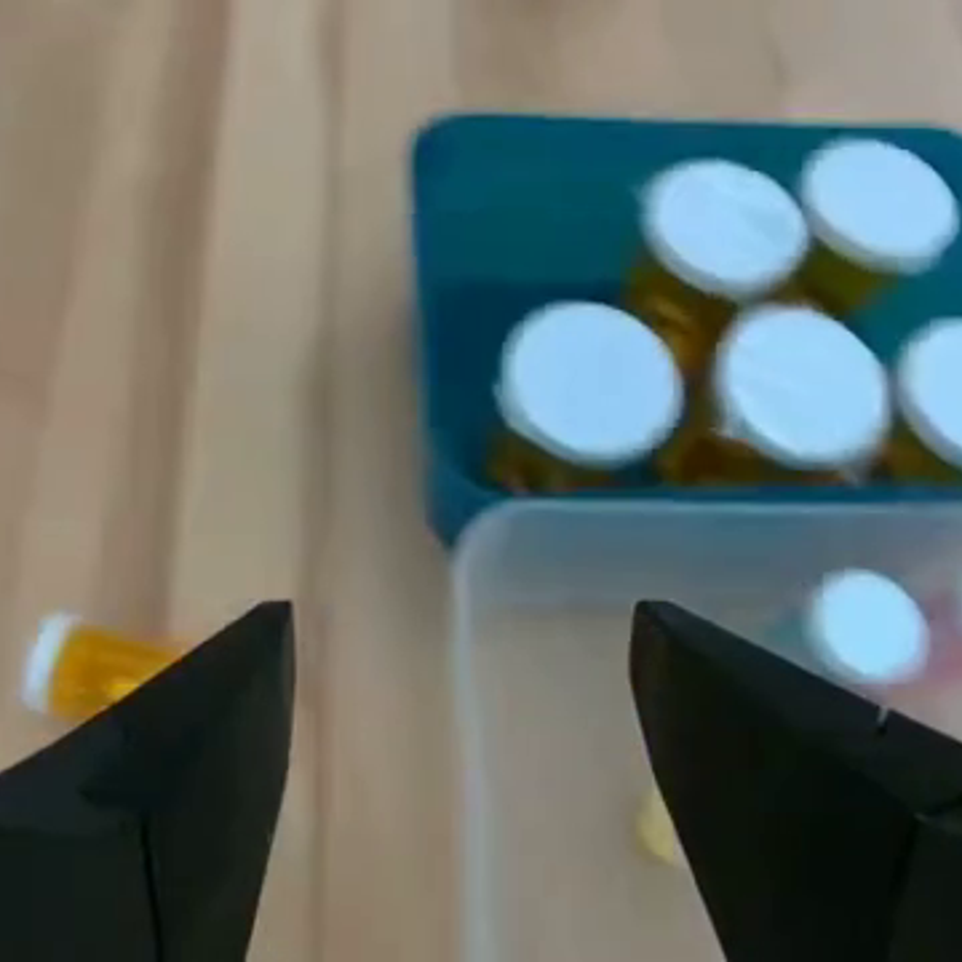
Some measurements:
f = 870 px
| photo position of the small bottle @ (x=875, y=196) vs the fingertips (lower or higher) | higher |
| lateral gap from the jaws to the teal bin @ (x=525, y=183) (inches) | right 1.4 |
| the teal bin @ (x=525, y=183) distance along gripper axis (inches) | 7.7 |
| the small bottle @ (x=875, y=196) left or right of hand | right |
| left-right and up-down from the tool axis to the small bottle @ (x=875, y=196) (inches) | right 5.3, up 1.8 |
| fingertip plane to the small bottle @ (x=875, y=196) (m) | 0.170 |
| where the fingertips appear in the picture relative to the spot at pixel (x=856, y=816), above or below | above |
